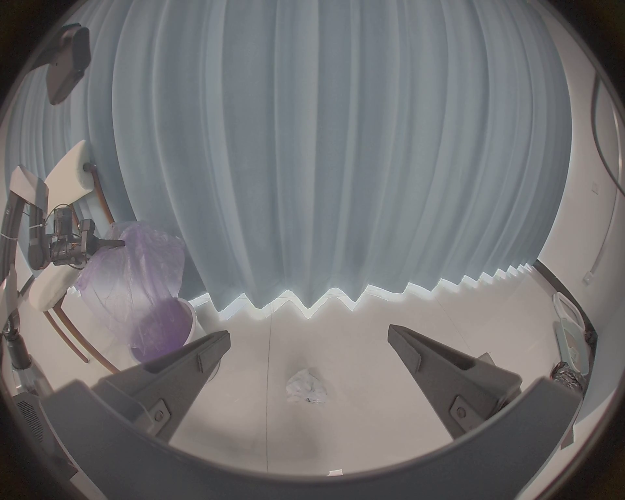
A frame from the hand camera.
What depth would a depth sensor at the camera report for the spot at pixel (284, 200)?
48.8 centimeters
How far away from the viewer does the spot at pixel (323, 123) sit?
35.2 centimeters
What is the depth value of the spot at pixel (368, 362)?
50.0 centimeters
